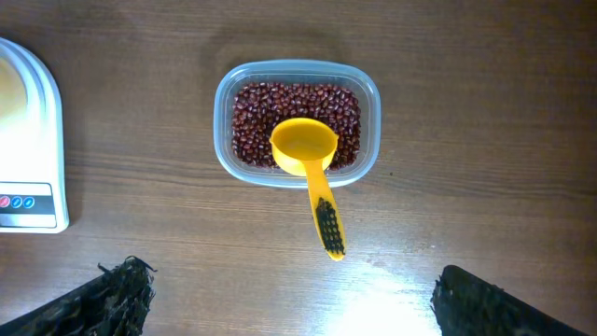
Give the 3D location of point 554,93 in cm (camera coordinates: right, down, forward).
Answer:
(31.3, -8.9, 36.3)

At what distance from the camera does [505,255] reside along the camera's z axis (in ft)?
1.230

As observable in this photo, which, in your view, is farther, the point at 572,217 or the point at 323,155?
the point at 572,217

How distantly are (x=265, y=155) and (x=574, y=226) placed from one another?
15.40 inches

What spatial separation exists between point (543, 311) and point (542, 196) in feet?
0.480

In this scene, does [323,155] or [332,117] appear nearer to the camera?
[323,155]

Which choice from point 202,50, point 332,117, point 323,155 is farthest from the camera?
point 202,50

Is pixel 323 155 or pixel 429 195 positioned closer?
pixel 323 155

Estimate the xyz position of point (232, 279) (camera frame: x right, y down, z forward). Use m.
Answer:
(-0.078, 0.139, 0.375)

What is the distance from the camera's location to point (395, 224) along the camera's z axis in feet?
1.219

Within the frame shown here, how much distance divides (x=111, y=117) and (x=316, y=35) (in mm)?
264

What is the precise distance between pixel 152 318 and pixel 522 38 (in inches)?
22.41

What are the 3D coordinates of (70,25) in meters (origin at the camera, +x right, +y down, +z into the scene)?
(-0.266, -0.168, 0.354)

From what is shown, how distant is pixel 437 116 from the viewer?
1.193ft

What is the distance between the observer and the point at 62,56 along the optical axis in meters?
0.356

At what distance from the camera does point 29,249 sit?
1.219 ft

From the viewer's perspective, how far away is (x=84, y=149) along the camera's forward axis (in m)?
0.363

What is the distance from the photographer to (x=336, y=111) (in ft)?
1.056

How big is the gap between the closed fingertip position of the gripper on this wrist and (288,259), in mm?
290

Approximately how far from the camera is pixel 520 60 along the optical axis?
361 millimetres

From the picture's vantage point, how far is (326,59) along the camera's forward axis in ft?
1.176

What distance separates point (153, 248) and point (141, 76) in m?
0.210

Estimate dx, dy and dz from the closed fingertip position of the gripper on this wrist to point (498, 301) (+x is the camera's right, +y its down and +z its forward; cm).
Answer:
(4.7, -0.4, -2.6)

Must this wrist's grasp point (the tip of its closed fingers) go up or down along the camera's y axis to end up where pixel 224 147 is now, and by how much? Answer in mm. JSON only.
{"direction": "up", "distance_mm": 54}

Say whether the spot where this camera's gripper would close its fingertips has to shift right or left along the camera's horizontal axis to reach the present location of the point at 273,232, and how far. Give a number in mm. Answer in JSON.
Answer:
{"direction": "left", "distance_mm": 27}

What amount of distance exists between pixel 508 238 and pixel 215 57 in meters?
0.421

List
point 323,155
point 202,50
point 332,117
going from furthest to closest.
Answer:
point 202,50 → point 332,117 → point 323,155
